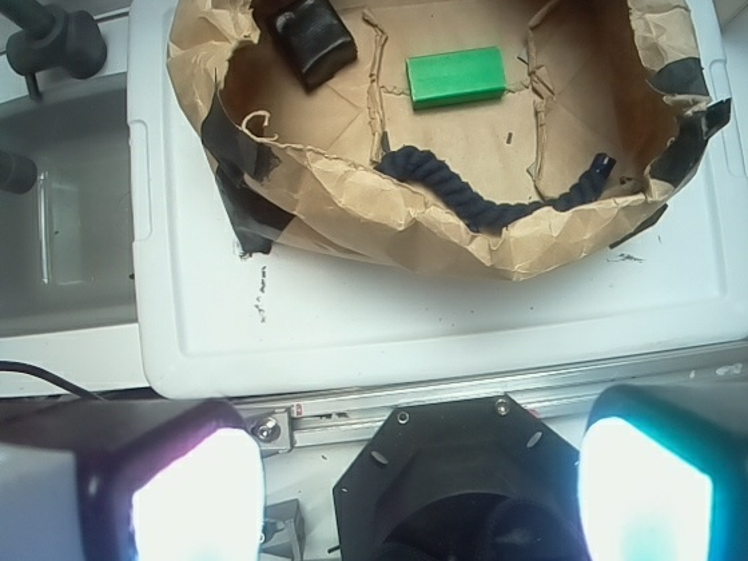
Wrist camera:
breadth of the green block = 3.3 cm.
the green block at [457, 78] distance from the white tray at [441, 330] = 16.2 cm.
3D dist the brown paper bowl at [441, 245] to the black box at [313, 36] = 18.2 cm.
approx. length of the green block = 6.1 cm.
the black box span across = 4.2 cm.
